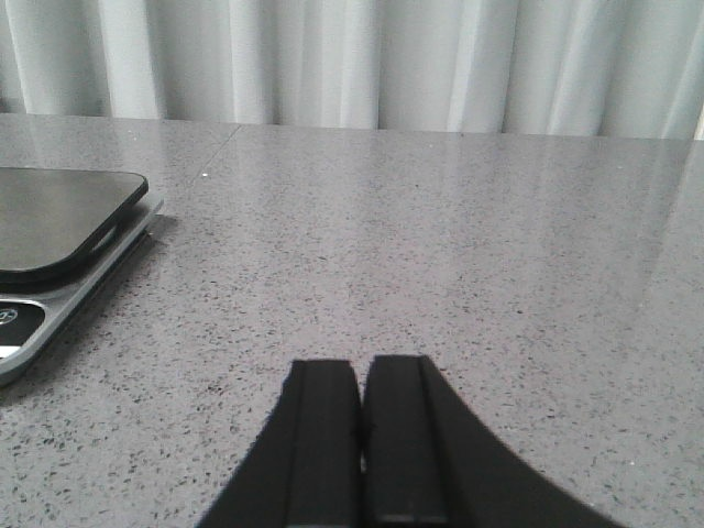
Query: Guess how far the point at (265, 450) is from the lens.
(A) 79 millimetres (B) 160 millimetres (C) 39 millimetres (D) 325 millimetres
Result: A
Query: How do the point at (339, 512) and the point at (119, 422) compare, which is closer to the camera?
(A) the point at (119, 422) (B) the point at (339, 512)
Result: B
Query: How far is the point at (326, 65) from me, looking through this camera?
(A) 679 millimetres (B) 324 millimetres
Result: A
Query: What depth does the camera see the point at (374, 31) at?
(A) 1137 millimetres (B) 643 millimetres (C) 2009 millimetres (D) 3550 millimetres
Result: B
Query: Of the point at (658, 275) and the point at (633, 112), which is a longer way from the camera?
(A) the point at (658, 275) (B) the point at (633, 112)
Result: B
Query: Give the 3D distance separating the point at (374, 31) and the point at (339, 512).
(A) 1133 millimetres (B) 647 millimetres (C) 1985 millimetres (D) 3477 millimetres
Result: B
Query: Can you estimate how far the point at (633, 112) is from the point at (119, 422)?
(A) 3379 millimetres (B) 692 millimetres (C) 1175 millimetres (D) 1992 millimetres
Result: B
